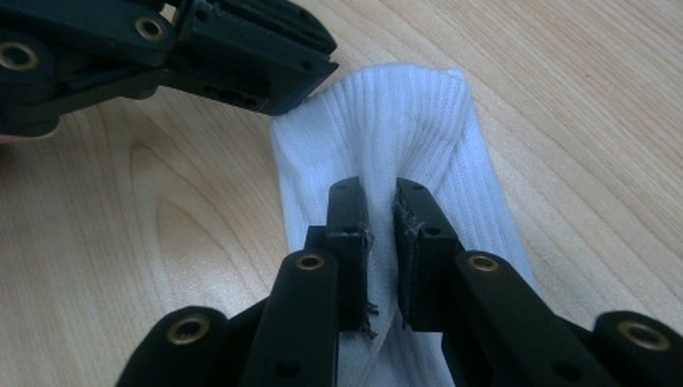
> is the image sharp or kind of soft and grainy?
a bit soft and grainy
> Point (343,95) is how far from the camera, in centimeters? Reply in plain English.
It's about 10.3 cm away.
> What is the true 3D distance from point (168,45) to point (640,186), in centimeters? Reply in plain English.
I'd say 14.2 cm.
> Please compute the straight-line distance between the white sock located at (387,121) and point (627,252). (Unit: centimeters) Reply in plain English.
~8.6 cm
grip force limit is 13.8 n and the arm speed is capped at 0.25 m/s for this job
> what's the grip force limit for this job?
13.8 n
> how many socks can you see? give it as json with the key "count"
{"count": 1}
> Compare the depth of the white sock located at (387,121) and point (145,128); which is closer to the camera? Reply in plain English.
The white sock located at (387,121) is nearer.
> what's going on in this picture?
black gripper fingers are pinching a white ribbed sock on a light wood surface, with another black gripper touching its top corner.
